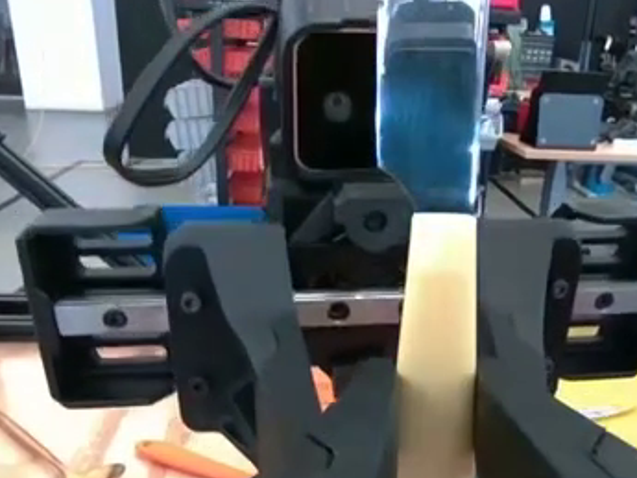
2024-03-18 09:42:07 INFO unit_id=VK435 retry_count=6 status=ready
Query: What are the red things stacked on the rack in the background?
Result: Storage bins
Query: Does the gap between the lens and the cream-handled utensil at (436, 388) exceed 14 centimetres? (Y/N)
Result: N
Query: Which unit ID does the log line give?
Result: VK435
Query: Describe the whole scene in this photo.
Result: A black robotic gripper with two fingers on a metal rail holds an upright item with a pale handle and a shiny, flat metal-looking upper part. Below it is a light-coloured surface with a few items on it, some of them orange or yellow. The background is a workshop-like room with red bins on a rack and a wooden-topped table.
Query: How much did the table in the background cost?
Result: The photo can't tell us what the table cost.
